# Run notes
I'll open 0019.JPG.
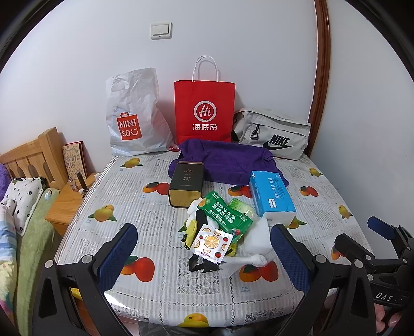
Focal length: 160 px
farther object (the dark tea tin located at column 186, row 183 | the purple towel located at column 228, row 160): the purple towel
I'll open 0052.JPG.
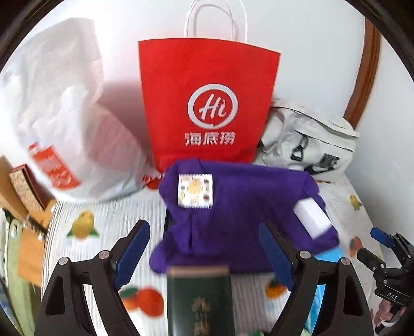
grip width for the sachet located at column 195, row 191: 65 mm
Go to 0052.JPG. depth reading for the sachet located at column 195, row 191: 297 mm
